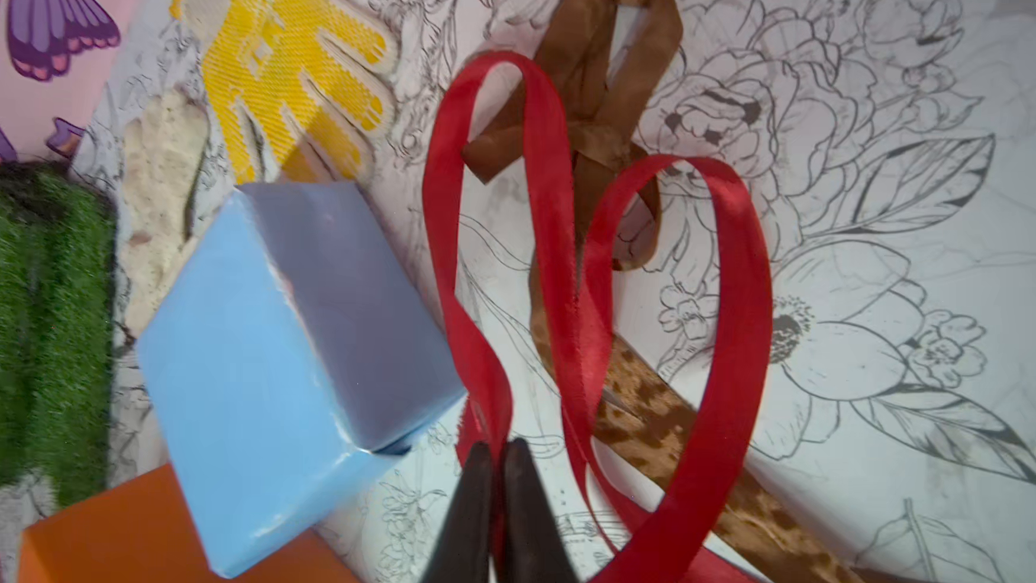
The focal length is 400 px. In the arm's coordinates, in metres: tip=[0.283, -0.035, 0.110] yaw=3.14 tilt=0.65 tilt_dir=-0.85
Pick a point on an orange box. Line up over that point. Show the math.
Orange box: at (119, 546)
Spot straight below the gripper: (594, 362)
Gap right in the picture ~ -0.258 m
Gap up in the picture ~ -0.116 m
Picture right, in the arm's axes = (cos(yaw), sin(yaw)) = (cos(3.14), sin(3.14)) = (-1.000, 0.002)
Picture up, in the arm's axes = (-sin(yaw), cos(yaw)) = (-0.002, -1.000)
Move = gap right * picture right + gap up * picture up = -0.258 * (-1.000, 0.002) + (-0.116) * (-0.002, -1.000) = (0.258, 0.115) m
New position = tip + move = (0.283, -0.035) + (0.258, 0.115) = (0.541, 0.080) m
Distance to move = sqrt(0.258**2 + 0.115**2) = 0.282 m
Already lined up (within 0.02 m)? 0.282 >= 0.02, so no
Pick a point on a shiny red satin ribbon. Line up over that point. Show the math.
Shiny red satin ribbon: at (663, 559)
Spot straight below the gripper: (594, 362)
Gap right in the picture ~ 0.029 m
Gap up in the picture ~ -0.067 m
Picture right, in the arm's axes = (cos(yaw), sin(yaw)) = (cos(3.14), sin(3.14)) = (-1.000, 0.002)
Picture up, in the arm's axes = (-sin(yaw), cos(yaw)) = (-0.002, -1.000)
Move = gap right * picture right + gap up * picture up = 0.029 * (-1.000, 0.002) + (-0.067) * (-0.002, -1.000) = (-0.029, 0.067) m
New position = tip + move = (0.283, -0.035) + (-0.029, 0.067) = (0.254, 0.032) m
Distance to move = sqrt((-0.029)**2 + 0.067**2) = 0.073 m
Already lined up (within 0.02 m)? 0.073 >= 0.02, so no
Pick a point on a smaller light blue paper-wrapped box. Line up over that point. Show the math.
Smaller light blue paper-wrapped box: at (292, 349)
Spot straight below the gripper: (594, 362)
Gap right in the picture ~ -0.109 m
Gap up in the picture ~ 0.008 m
Picture right, in the arm's axes = (cos(yaw), sin(yaw)) = (cos(3.14), sin(3.14)) = (-1.000, 0.002)
Picture up, in the arm's axes = (-sin(yaw), cos(yaw)) = (-0.002, -1.000)
Move = gap right * picture right + gap up * picture up = -0.109 * (-1.000, 0.002) + 0.008 * (-0.002, -1.000) = (0.109, -0.008) m
New position = tip + move = (0.283, -0.035) + (0.109, -0.008) = (0.392, -0.043) m
Distance to move = sqrt(0.109**2 + (-0.008)**2) = 0.109 m
Already lined up (within 0.02 m)? 0.109 >= 0.02, so no
